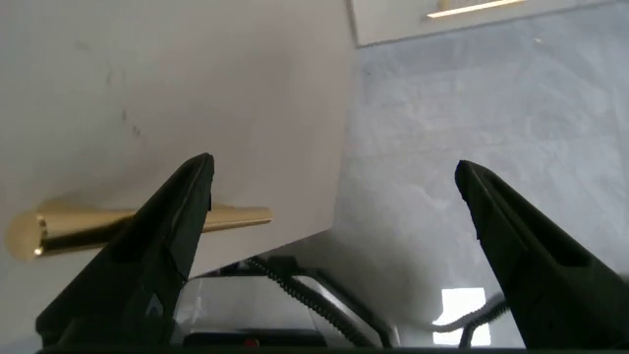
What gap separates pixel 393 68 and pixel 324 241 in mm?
466

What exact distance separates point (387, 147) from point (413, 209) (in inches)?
6.45

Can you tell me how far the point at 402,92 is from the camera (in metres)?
0.795

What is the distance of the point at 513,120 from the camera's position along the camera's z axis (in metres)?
0.729

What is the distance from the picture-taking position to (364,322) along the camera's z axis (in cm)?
51.7

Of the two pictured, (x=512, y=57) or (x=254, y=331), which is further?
(x=512, y=57)

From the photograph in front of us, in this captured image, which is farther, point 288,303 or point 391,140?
point 391,140

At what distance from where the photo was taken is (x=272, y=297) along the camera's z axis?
1.791ft

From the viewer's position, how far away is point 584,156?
688mm

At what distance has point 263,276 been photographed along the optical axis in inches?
21.75

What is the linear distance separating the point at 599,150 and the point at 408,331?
573 mm

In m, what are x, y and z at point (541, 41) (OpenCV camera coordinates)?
(0.523, -0.304, 0.729)

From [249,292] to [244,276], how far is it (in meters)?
0.028

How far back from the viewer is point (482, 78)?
75.3cm

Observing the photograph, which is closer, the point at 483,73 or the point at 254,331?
the point at 254,331

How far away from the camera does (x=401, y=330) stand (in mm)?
733

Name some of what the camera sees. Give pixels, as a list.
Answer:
- gold handle [84, 215]
- door [168, 98]

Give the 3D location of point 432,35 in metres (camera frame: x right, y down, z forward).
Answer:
(0.295, -0.341, 0.786)
